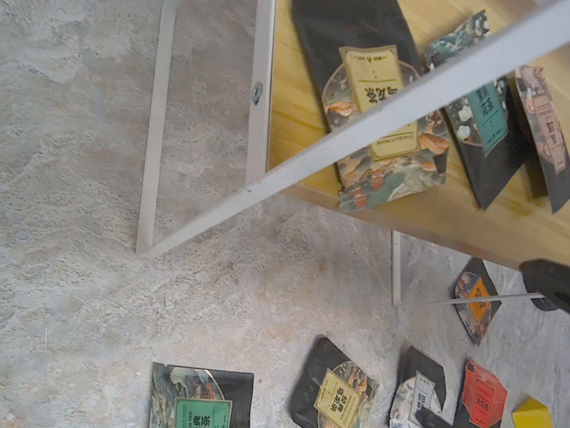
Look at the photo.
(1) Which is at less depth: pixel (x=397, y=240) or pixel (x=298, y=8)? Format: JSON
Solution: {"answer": "pixel (x=298, y=8)"}
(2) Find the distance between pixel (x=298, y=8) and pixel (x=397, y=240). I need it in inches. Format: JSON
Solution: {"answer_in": 12.1}
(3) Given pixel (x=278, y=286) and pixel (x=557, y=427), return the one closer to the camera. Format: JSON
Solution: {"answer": "pixel (x=278, y=286)"}
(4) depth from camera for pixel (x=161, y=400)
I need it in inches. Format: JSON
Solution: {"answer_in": 9.7}
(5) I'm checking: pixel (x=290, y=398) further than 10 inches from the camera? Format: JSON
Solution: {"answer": true}
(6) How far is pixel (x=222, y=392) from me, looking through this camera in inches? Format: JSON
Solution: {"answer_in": 10.8}
